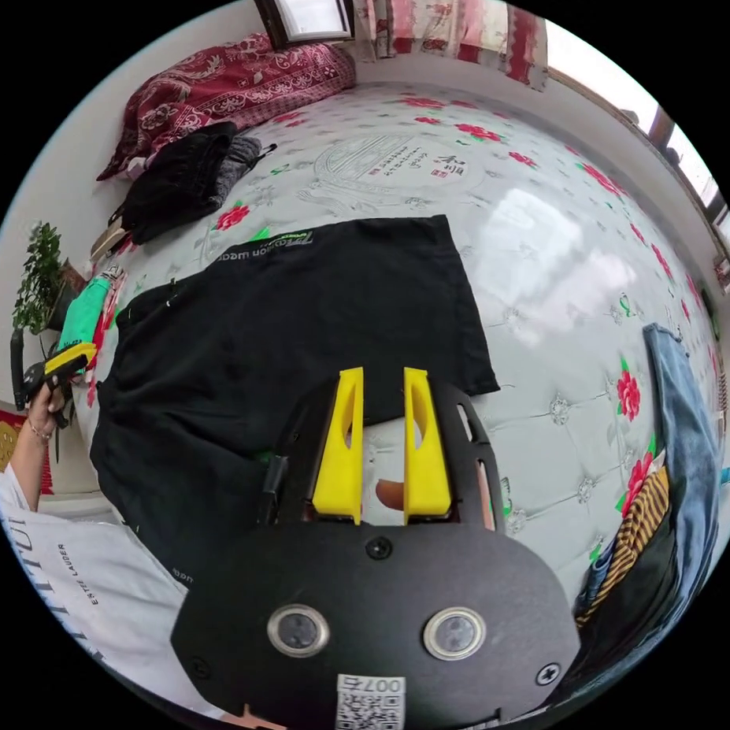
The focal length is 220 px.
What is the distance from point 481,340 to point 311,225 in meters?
0.368

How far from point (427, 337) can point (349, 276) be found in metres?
0.152

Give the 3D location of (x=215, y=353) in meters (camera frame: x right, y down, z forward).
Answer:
(-0.248, -0.022, 0.321)

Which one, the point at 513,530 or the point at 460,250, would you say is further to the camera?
the point at 460,250

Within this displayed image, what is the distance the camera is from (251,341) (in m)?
0.323

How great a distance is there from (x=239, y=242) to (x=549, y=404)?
0.639 meters

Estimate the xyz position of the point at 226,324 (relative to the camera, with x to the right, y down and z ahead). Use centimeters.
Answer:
(-23.7, -7.2, 33.6)

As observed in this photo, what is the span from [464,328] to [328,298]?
20.1 cm

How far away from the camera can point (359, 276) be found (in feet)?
1.070

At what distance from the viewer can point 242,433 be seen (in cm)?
28.5

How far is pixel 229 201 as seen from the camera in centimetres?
45.7

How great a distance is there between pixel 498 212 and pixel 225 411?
0.632 metres

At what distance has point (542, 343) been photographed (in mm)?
275

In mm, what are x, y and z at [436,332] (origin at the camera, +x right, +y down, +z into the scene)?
(97, -44, 289)

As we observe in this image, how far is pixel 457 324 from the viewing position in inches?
11.41

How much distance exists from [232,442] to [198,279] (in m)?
0.332

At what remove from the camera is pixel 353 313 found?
12.25 inches

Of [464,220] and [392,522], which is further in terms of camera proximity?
[464,220]

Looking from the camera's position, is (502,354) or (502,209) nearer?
(502,354)

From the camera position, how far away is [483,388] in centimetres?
26.2

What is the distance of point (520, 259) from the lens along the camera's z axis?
31.7cm
